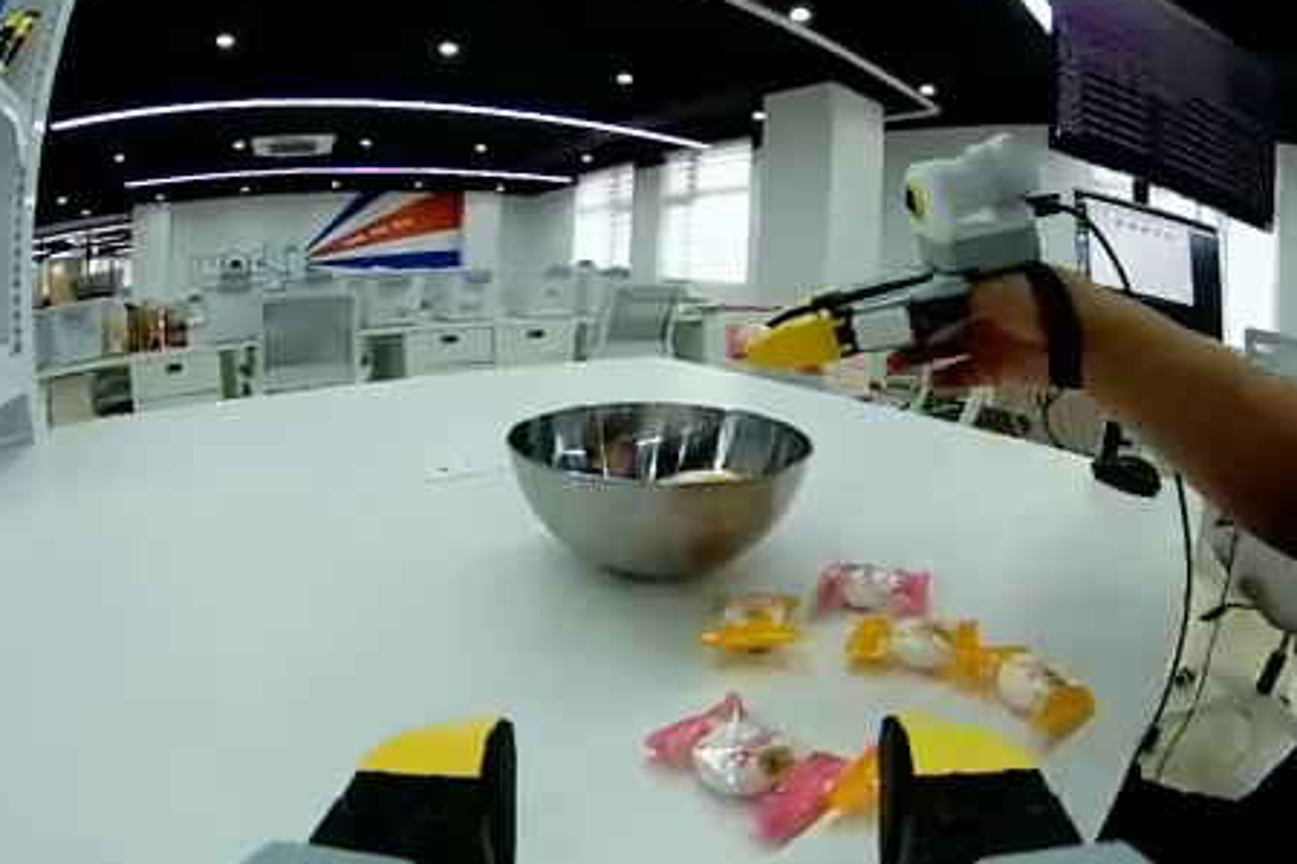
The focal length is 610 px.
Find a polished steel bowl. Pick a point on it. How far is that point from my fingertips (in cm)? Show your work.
Where the fingertips would meet: pixel (685, 667), depth ≈ 12.4 cm
Polished steel bowl: pixel (657, 492), depth ≈ 30.9 cm
Ahead = object depth - fingertip depth = 30.9 - 12.4 = 18.5 cm
Right of the fingertips ≈ -1.8 cm
Down from the fingertips ≈ -2.0 cm
Distance = sqrt(ahead^2 + right^2 + down^2) = sqrt(18.5^2 + (-1.8)^2 + (-2.0)^2) = 18.7 cm
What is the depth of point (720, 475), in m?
0.440
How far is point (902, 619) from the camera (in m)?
0.322
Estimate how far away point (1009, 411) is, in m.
2.544
